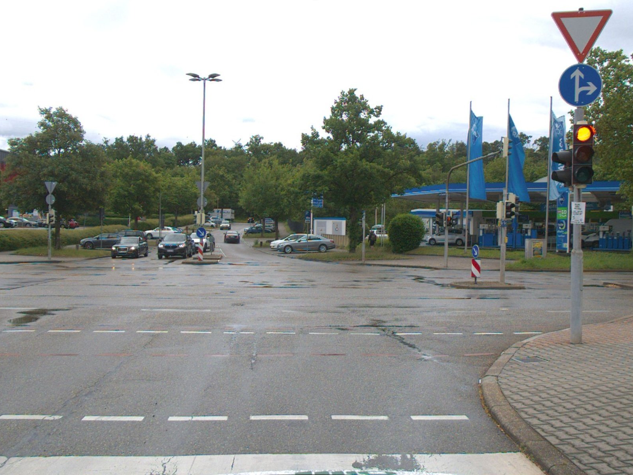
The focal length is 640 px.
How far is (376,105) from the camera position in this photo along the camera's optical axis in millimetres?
45595

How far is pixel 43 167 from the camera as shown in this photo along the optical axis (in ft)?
137

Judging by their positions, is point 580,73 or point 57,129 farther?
point 57,129

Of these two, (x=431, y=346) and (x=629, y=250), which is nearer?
(x=431, y=346)

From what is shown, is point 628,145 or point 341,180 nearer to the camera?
point 628,145

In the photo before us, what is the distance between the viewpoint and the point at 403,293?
1812 cm

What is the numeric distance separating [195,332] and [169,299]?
5.65 meters

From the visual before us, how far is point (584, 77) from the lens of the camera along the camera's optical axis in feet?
30.1

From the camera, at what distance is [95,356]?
816 cm

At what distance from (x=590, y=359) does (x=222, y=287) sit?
13.2 metres

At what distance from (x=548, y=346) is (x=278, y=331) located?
4.28 meters

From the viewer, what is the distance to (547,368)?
24.4 feet

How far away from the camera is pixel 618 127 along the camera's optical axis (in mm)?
35995

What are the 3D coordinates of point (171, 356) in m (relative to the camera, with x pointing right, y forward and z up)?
(-1.86, 8.20, -1.45)

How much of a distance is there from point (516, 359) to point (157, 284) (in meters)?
14.3

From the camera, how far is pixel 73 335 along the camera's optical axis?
9775mm

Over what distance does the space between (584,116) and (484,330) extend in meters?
28.5

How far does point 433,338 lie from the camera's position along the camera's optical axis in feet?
33.2

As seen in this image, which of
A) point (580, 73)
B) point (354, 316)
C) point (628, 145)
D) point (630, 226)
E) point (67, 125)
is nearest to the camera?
point (580, 73)

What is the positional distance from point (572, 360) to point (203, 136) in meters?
31.4

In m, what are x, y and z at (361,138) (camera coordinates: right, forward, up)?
(3.20, 45.21, 6.65)

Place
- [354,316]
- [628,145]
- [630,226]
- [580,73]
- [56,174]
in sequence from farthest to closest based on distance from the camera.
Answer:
[630,226] → [56,174] → [628,145] → [354,316] → [580,73]

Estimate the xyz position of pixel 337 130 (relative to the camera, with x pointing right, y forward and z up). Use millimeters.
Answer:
(1501, 45534, 7254)
